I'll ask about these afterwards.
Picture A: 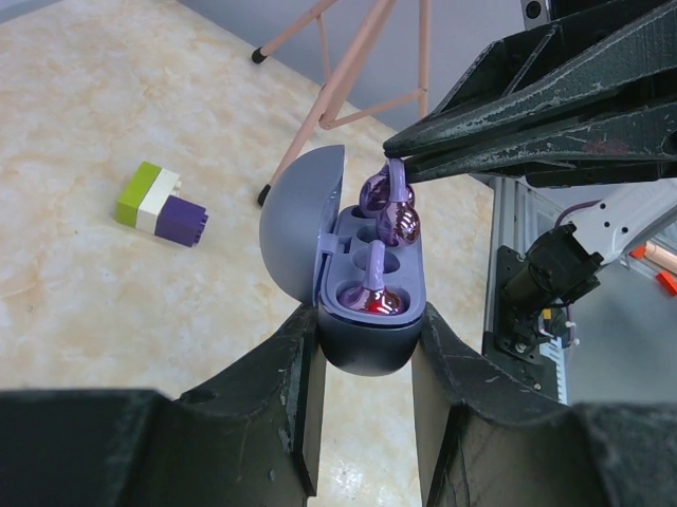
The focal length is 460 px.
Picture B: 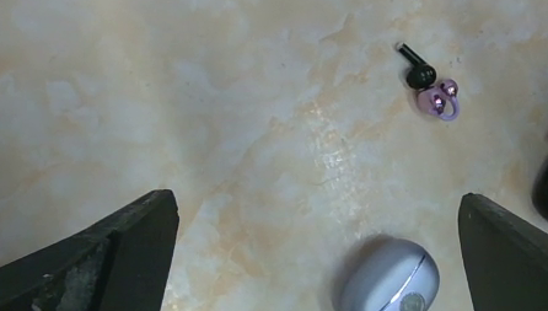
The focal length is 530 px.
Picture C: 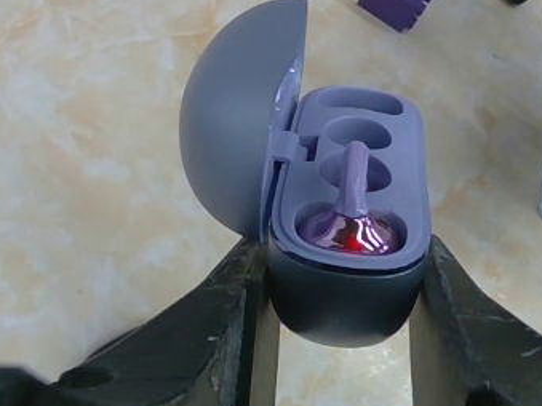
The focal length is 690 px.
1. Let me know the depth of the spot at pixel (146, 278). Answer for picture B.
12.8 cm.
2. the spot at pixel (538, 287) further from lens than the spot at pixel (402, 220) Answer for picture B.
No.
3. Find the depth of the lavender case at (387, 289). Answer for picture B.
Maybe 29.4 cm.
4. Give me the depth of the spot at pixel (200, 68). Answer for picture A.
67.8 cm or so.
